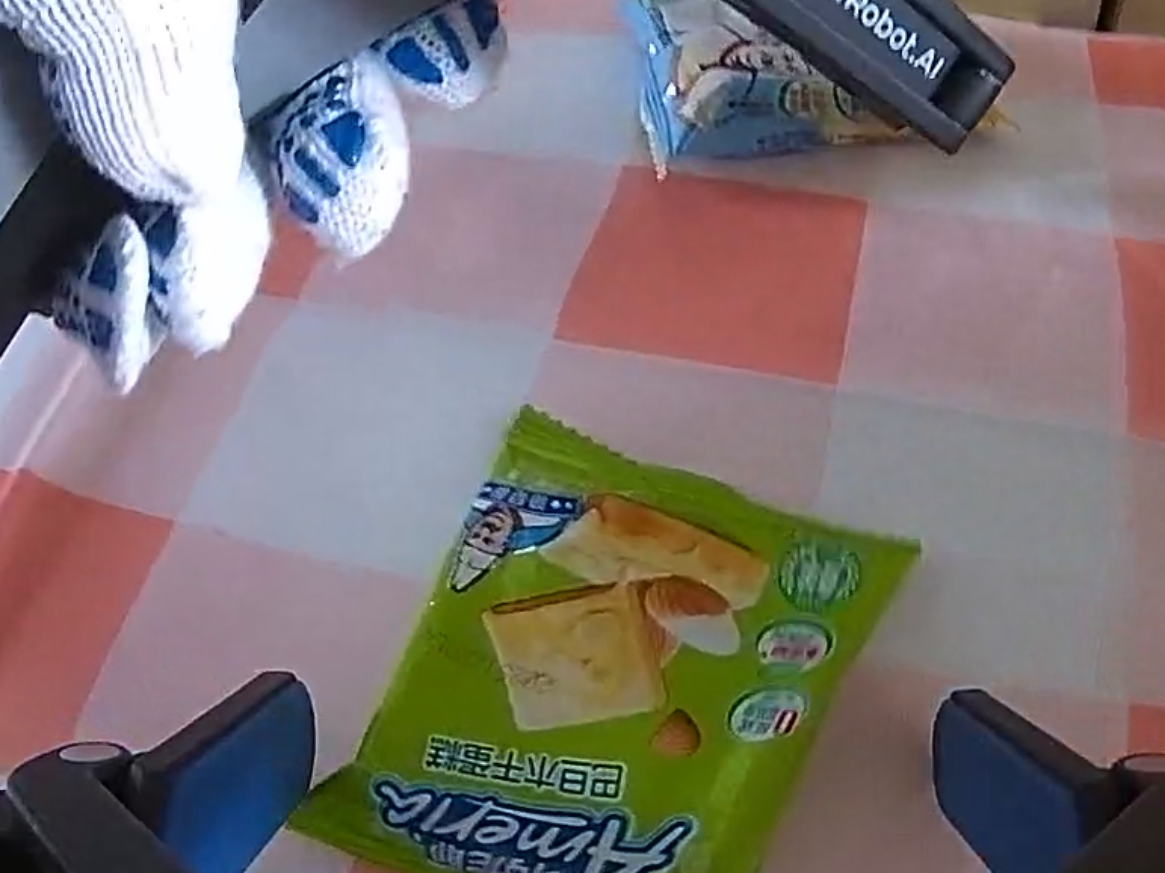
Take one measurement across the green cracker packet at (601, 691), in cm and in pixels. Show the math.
Physical size ~ 6.1 cm
Edges: (419, 624), (802, 765)
Apparent size = sqrt((802 - 419)**2 + (765 - 624)**2) = 408 px
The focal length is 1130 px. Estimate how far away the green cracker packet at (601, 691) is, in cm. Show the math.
Distance = focal length * physical size / apparent size = 1130 * 6.1 / 408 = 16.9 cm
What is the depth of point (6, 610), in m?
0.178
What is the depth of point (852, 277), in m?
0.218
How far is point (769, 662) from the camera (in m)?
0.160
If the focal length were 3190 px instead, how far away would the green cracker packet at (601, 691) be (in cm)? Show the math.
Distance = focal length * physical size / apparent size = 3190 * 6.1 / 408 = 47.7 cm
